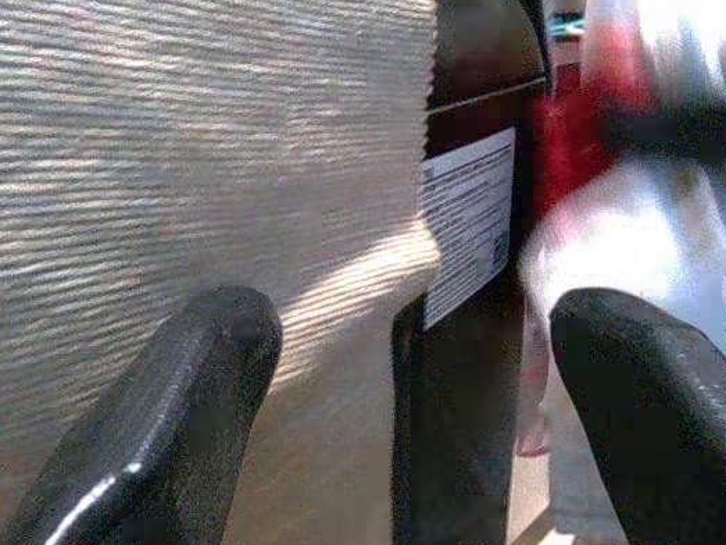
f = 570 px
1. Tell me the distance from the viewpoint to point (93, 47). Round it.
8 cm
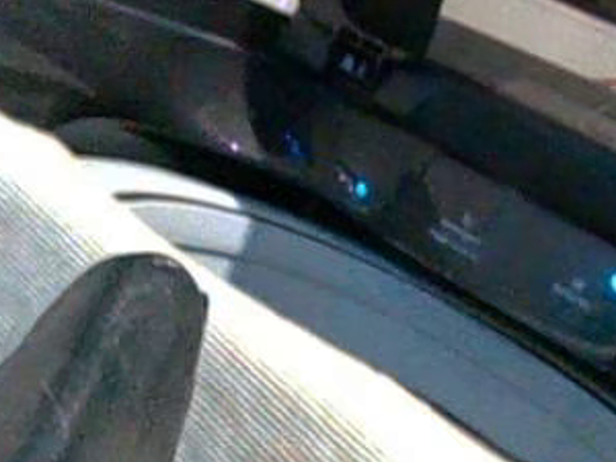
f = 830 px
2. Tell me the distance from the viewpoint to point (13, 220). Round it.
19 cm
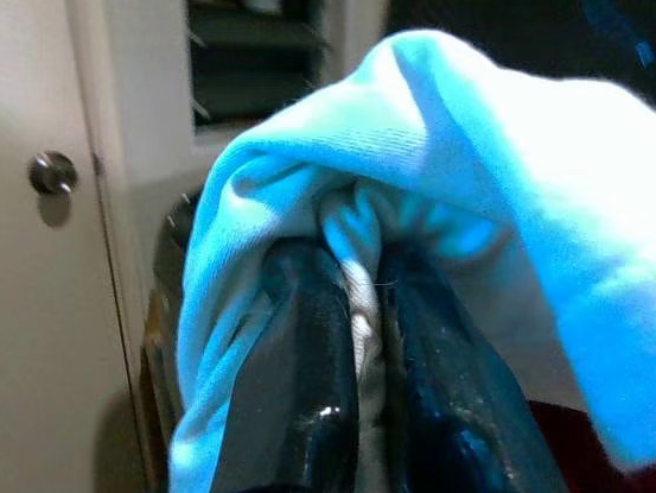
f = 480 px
3. Tell me the distance from the viewpoint to point (383, 359). Round it.
8 cm
